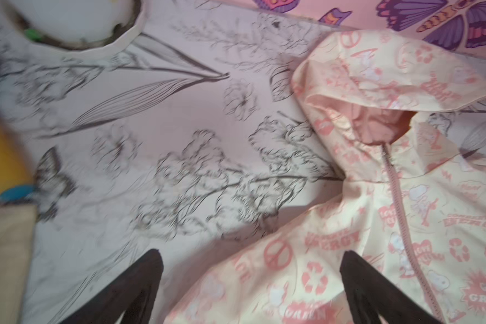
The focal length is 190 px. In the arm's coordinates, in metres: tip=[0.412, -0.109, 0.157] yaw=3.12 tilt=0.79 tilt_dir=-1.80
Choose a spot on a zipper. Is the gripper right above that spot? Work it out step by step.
Zipper: at (430, 299)
Spot straight below the gripper: (229, 234)
Error right in the image ~ 0.267 m
Error up in the image ~ -0.079 m
Image right, in the arm's axes = (cos(yaw), sin(yaw)) = (cos(3.12), sin(3.12)) = (-1.000, 0.022)
Image up, in the arm's axes = (-sin(yaw), cos(yaw)) = (-0.022, -1.000)
Move = error right * image right + error up * image up = 0.267 * (-1.000, 0.022) + (-0.079) * (-0.022, -1.000) = (-0.265, 0.085) m
Goal = tip + move = (0.412, -0.109) + (-0.265, 0.085) = (0.147, -0.024) m
Distance to move = sqrt((-0.265)**2 + 0.085**2) = 0.278 m
Lined up (within 0.02 m)? 0.278 >= 0.02, so no
